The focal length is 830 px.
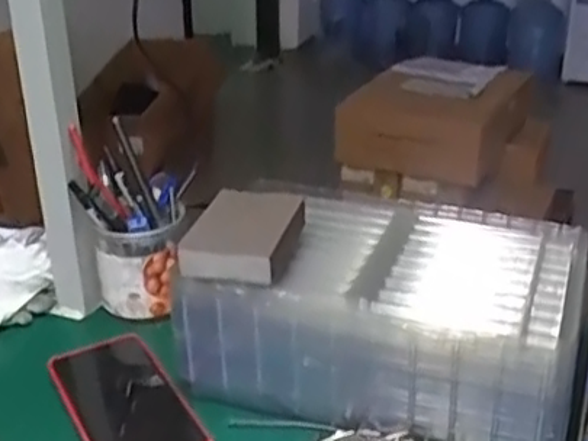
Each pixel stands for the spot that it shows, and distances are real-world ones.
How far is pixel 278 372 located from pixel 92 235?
0.688ft

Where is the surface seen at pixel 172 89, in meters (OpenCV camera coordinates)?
(-0.352, -0.380, 2.407)

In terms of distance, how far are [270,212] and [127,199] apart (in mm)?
161

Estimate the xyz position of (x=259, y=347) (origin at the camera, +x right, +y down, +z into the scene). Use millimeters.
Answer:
(-24, 89, 580)

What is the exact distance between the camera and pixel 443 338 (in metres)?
0.529

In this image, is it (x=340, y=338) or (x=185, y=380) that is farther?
(x=185, y=380)

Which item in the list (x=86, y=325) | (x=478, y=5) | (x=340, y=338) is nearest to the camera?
(x=340, y=338)

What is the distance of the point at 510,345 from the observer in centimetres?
52.3

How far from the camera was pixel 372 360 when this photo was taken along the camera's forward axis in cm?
54.5

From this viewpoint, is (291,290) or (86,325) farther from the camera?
(86,325)

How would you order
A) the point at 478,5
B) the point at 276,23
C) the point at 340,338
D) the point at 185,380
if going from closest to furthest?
1. the point at 340,338
2. the point at 185,380
3. the point at 478,5
4. the point at 276,23

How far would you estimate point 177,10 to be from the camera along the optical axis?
257.6cm

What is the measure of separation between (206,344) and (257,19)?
7.639 feet

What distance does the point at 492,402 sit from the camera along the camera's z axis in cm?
53.7

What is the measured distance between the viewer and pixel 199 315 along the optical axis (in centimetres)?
58.6

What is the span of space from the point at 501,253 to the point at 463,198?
5.393ft

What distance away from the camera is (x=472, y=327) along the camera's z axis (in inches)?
20.83

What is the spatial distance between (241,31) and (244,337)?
233.7 centimetres

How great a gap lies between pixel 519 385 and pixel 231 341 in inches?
7.80

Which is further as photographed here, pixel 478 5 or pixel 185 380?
pixel 478 5

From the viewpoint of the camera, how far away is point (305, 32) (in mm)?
2825

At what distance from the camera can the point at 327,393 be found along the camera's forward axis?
1.895ft

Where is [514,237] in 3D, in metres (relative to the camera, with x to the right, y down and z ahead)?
(0.169, 0.013, 0.631)
